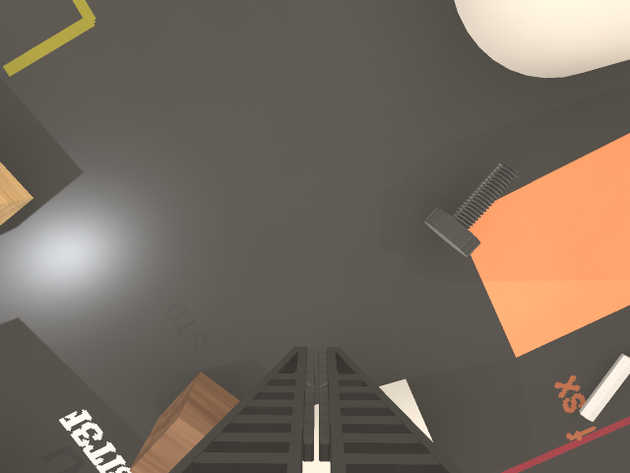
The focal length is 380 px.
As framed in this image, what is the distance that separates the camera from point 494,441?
0.531 feet

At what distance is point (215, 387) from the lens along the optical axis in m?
0.150

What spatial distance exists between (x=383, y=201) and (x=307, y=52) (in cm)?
5.7

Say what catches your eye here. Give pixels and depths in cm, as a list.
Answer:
- cube (183, 425): 12.5 cm
- bolt (472, 210): 12.7 cm

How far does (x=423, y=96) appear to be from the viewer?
0.130m

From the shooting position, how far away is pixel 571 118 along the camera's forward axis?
133 millimetres

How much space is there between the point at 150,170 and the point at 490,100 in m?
0.122

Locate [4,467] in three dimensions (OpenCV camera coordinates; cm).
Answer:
(-13.1, 9.7, 15.9)

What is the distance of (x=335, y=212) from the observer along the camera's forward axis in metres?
0.138

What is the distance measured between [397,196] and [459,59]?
0.164 ft

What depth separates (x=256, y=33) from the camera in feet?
0.410

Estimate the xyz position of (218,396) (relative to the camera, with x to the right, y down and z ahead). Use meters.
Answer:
(-0.038, 0.062, 0.147)

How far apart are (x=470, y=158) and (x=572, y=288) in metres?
0.067

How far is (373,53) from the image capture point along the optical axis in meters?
0.127

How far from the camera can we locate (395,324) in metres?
0.149
